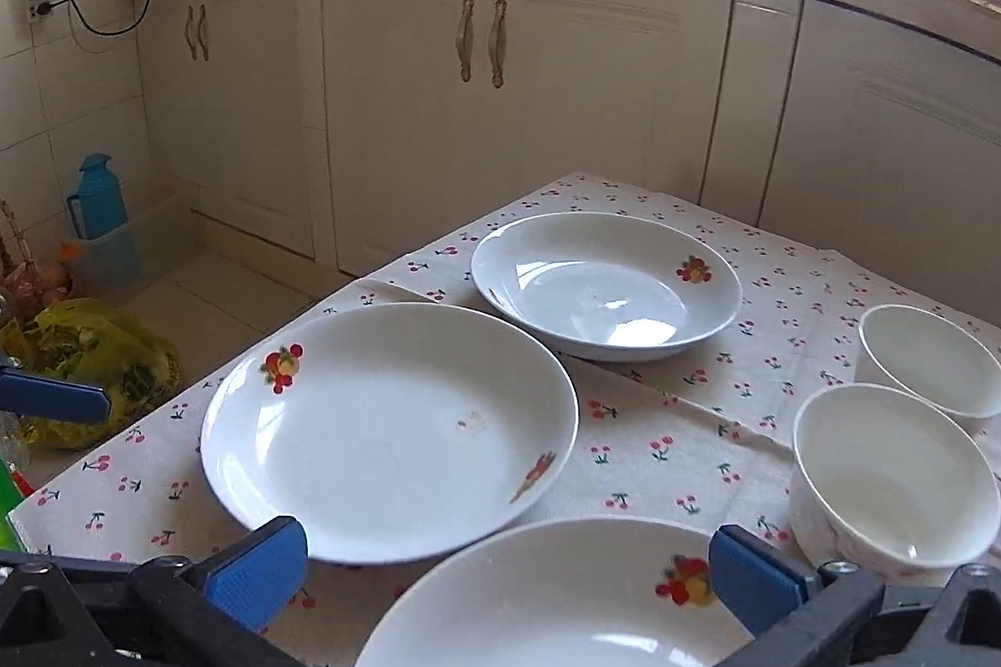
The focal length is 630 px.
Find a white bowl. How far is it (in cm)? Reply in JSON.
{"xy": [403, 429], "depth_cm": 31.2}
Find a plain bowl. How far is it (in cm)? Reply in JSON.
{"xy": [920, 353], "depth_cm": 34.5}
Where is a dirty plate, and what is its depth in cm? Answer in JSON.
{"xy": [584, 607], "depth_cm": 23.2}
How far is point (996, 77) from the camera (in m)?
0.482
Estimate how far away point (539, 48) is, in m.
0.802
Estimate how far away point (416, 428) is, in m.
0.313
